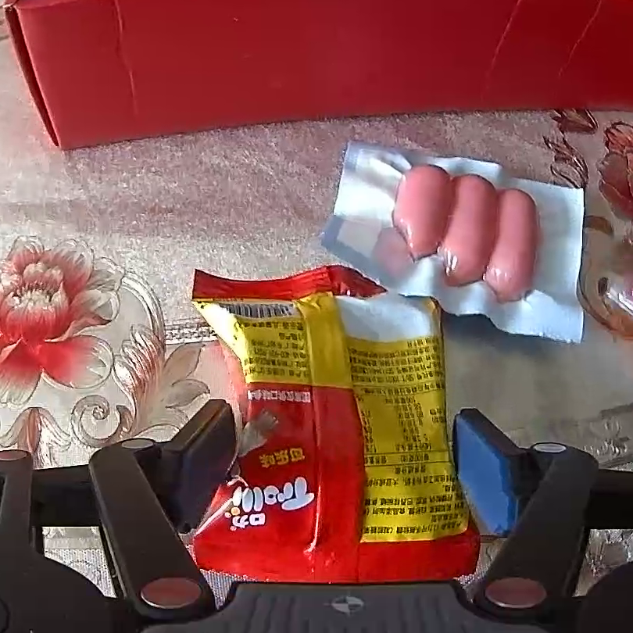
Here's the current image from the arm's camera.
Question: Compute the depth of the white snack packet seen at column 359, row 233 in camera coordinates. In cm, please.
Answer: 18.7 cm

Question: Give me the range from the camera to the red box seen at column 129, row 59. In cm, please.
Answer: 16.8 cm

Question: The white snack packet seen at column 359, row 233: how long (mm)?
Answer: 88 mm

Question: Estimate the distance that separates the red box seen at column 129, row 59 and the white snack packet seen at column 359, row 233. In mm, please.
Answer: 94 mm

